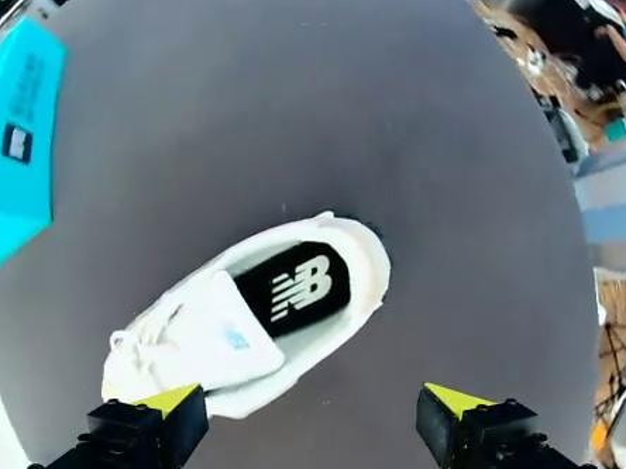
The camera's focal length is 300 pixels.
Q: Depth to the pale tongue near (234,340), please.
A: Roughly 0.163 m from the viewpoint.
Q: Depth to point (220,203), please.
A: The depth is 0.272 m.
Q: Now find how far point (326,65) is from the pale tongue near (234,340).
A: Best guess: 0.285 m.
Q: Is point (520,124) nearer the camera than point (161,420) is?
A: No
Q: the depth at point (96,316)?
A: Close to 0.261 m.
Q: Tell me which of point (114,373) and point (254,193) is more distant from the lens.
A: point (254,193)
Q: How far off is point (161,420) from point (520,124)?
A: About 0.406 m, straight-line.
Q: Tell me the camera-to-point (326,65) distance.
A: Close to 0.290 m.
